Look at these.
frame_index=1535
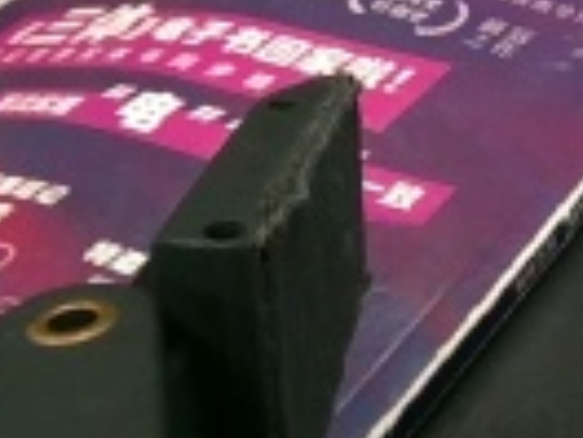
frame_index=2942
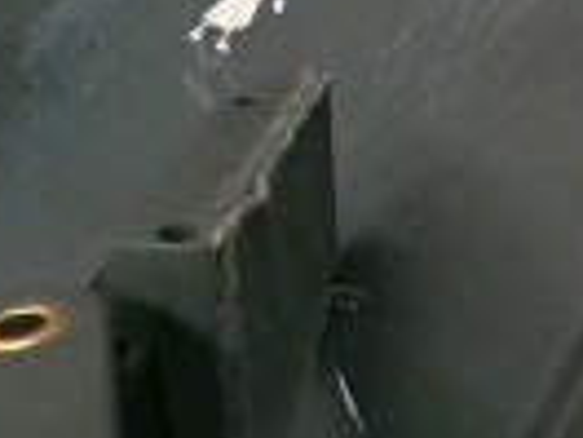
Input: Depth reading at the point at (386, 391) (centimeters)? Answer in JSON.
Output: {"estimate_cm": 9.4}
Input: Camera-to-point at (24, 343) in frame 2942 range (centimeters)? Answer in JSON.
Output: {"estimate_cm": 7.2}
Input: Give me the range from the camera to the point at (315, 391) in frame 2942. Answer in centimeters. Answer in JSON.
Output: {"estimate_cm": 9.8}
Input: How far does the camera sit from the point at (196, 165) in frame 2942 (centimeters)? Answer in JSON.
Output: {"estimate_cm": 8.6}
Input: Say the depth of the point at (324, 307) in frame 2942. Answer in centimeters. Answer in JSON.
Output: {"estimate_cm": 9.6}
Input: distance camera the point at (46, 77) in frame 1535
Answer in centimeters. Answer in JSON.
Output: {"estimate_cm": 22.2}
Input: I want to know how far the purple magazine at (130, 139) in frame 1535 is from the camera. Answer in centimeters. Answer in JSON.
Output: {"estimate_cm": 19.3}
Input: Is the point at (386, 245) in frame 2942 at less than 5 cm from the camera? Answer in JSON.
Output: {"estimate": false}
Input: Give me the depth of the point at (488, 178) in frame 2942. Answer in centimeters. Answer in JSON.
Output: {"estimate_cm": 9.9}
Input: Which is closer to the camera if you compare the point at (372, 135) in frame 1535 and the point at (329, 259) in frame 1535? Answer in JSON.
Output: {"estimate": "point at (329, 259) in frame 1535"}
